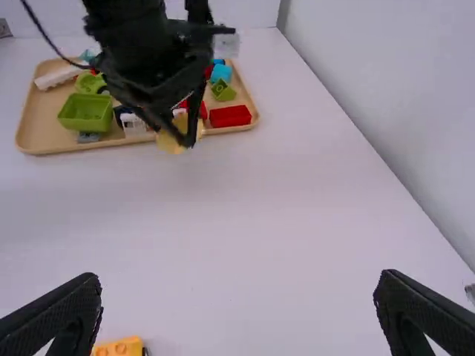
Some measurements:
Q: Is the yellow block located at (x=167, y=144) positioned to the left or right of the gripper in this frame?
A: Left.
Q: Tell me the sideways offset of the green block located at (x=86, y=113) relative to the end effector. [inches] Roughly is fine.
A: About 9 in to the left, I think.
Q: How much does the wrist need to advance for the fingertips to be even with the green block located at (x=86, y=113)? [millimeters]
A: It's 380 mm.
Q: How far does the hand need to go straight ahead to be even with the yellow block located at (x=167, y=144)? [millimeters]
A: About 249 mm.
